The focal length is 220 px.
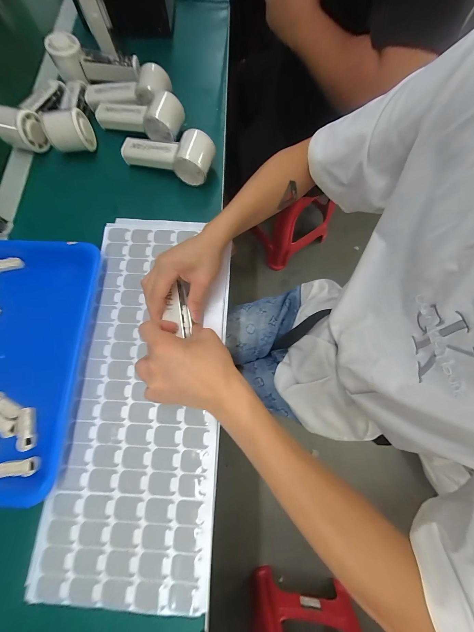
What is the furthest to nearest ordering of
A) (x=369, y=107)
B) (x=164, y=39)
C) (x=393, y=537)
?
(x=164, y=39) → (x=369, y=107) → (x=393, y=537)

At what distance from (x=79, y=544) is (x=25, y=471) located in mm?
108

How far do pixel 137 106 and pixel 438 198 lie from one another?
0.477 meters

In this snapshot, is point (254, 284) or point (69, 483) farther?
point (254, 284)

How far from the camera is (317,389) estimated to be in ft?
1.288

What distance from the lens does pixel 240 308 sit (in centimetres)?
46.7

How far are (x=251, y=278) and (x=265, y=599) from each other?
116.8 centimetres

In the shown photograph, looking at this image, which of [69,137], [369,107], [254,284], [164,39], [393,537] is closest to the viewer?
[393,537]

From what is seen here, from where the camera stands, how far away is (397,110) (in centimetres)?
22.9

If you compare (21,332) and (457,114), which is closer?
(457,114)

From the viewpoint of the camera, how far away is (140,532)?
263mm

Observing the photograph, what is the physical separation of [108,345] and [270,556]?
1.095m

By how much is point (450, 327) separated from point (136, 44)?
78.7cm

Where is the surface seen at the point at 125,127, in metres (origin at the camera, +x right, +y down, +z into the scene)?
(-0.200, -0.339, 0.402)

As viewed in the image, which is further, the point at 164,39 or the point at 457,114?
the point at 164,39

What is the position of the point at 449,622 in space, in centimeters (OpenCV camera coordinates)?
(13.6, 19.6, 14.4)

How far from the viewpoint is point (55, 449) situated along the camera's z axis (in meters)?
0.285

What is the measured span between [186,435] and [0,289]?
0.361 meters

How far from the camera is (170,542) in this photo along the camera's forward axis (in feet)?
0.854

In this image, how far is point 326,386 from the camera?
38.9 cm

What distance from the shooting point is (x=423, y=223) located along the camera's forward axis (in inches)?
9.32

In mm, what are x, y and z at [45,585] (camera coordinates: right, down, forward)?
(-213, 299, 249)

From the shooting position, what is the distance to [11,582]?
1.329ft
